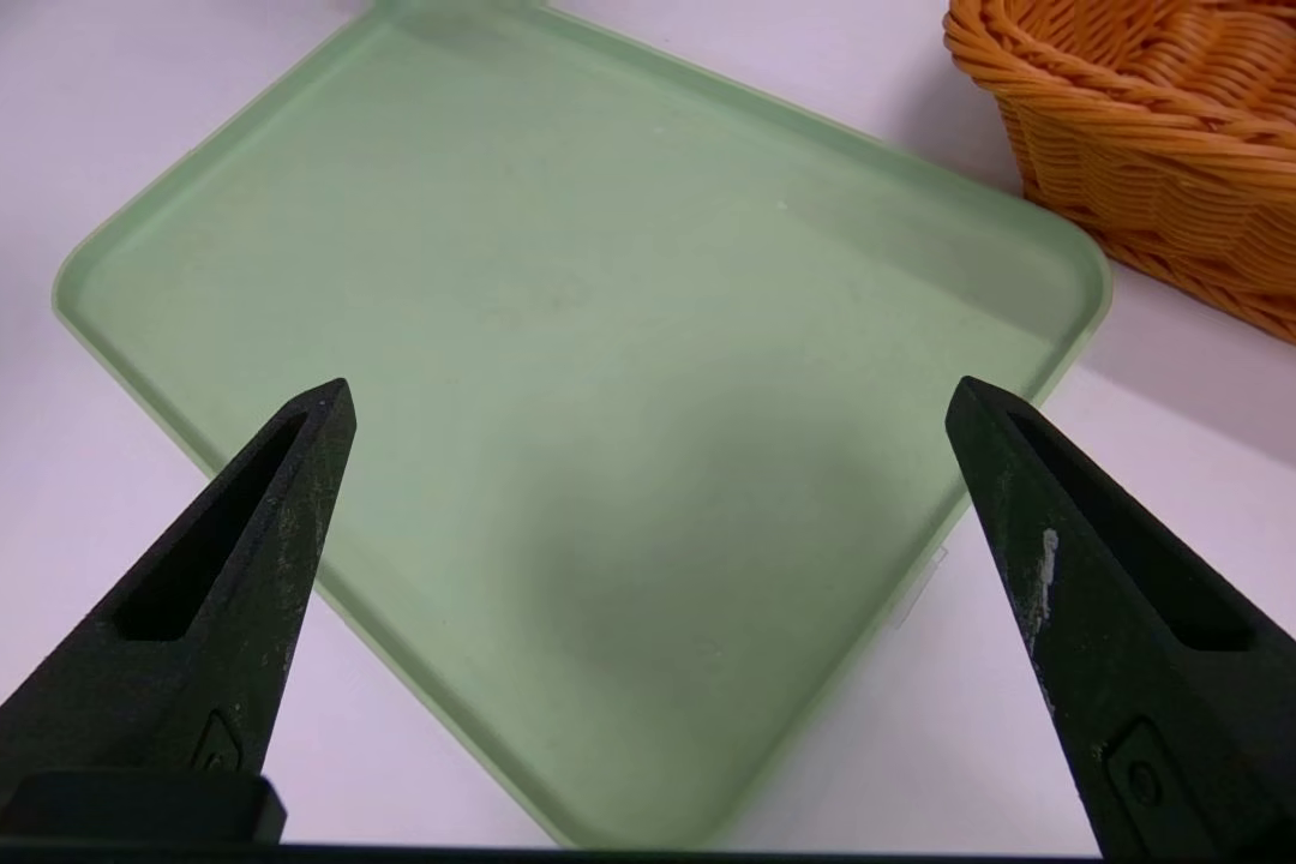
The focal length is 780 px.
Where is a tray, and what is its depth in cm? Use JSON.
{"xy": [652, 298], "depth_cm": 30.5}
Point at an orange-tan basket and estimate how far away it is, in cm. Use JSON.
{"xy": [1169, 97], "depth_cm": 19.9}
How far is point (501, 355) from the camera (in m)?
0.307
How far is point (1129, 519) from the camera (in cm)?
8.7
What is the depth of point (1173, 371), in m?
0.256
